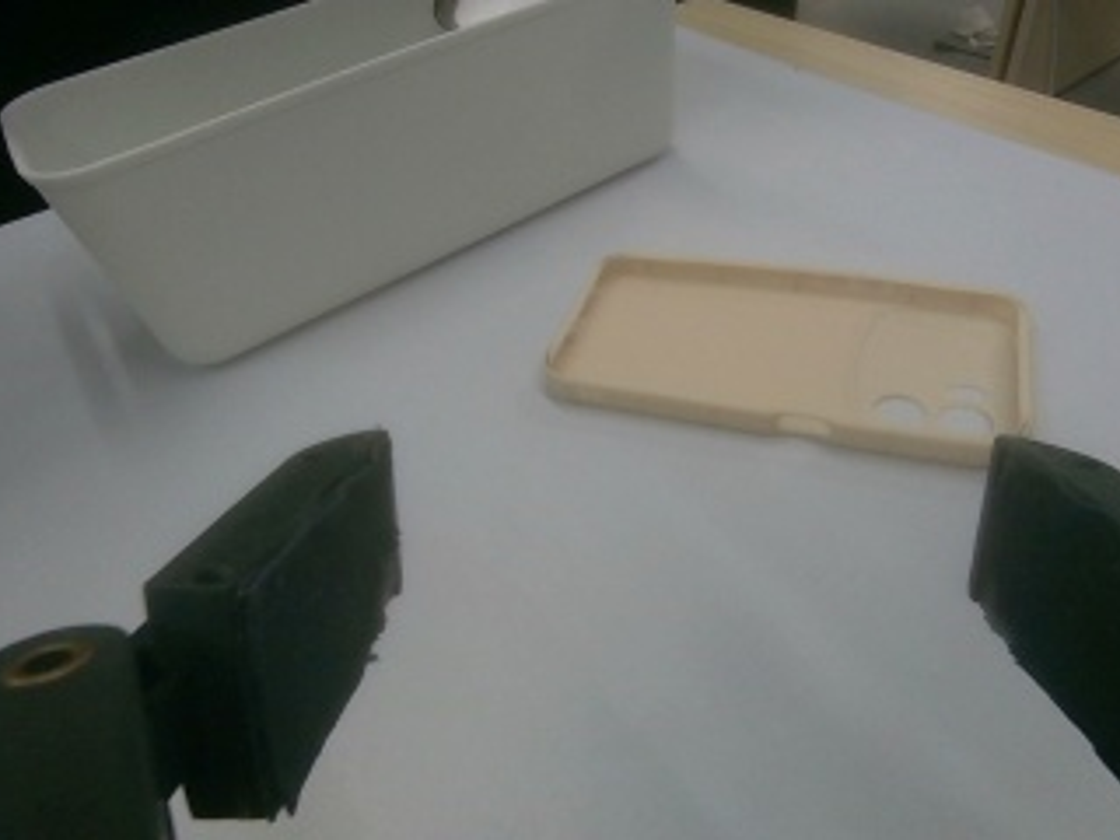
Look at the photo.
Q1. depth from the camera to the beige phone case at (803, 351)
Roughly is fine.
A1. 29 cm or so.

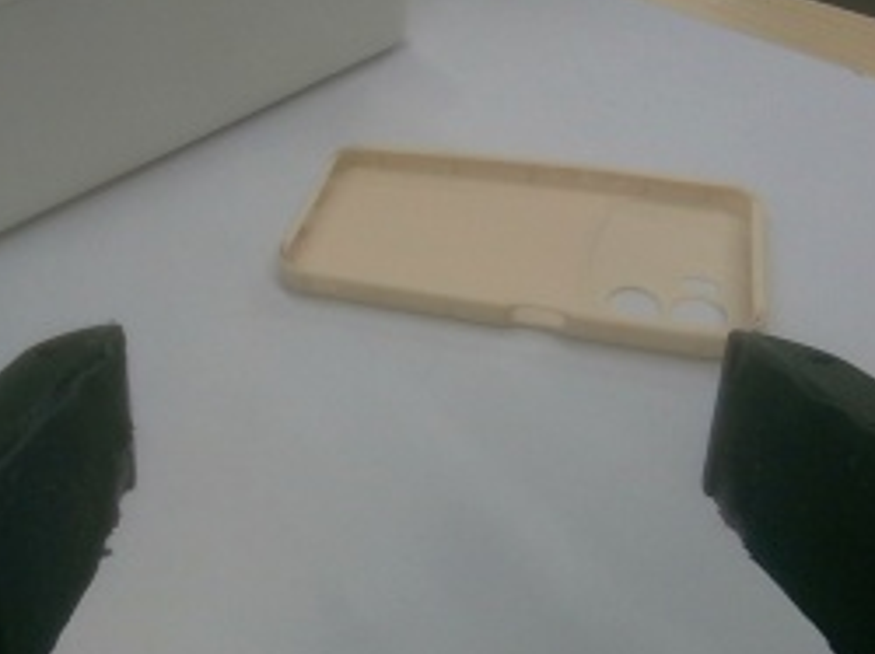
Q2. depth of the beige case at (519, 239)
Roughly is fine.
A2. 29 cm or so.

